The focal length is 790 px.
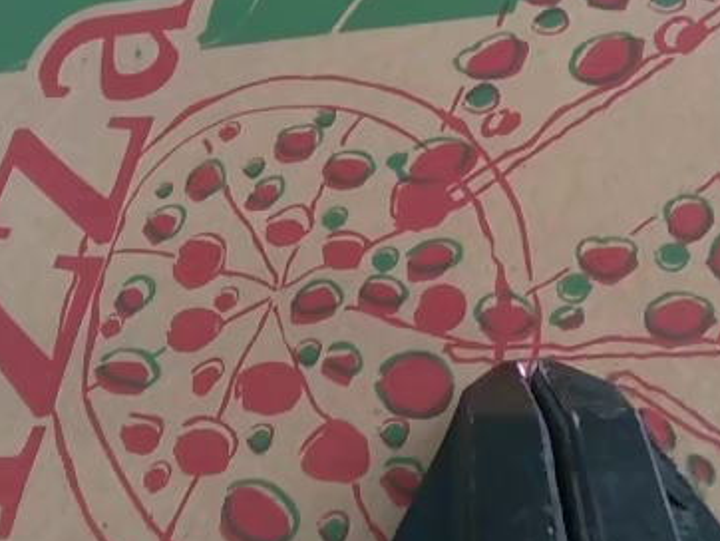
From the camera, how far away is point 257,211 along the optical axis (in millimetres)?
138

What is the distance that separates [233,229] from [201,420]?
1.37 inches

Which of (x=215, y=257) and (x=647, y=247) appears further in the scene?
(x=215, y=257)

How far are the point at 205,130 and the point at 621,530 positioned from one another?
115 millimetres

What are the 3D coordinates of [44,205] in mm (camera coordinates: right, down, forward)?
(-58, -12, 156)

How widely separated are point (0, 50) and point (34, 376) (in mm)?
89

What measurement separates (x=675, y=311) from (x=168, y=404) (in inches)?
2.95

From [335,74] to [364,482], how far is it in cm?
7.9

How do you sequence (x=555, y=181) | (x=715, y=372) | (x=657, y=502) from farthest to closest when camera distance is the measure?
(x=555, y=181) > (x=715, y=372) > (x=657, y=502)

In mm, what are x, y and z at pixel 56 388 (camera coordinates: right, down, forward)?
(-47, 19, 130)

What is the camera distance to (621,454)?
67mm

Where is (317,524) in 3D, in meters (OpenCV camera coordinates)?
(-0.005, 0.033, 0.102)

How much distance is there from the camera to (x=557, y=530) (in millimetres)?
61

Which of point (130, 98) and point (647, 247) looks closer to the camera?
point (647, 247)

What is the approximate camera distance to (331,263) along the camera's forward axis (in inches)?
4.98

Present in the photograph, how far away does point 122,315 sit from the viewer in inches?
5.29

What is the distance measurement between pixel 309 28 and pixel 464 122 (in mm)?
44

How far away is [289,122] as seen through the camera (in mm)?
147

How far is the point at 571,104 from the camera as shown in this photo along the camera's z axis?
0.421ft

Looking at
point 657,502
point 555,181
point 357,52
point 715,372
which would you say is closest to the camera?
point 657,502

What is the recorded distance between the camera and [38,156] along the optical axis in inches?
6.47

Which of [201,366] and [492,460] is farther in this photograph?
[201,366]

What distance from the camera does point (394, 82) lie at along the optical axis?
0.14m
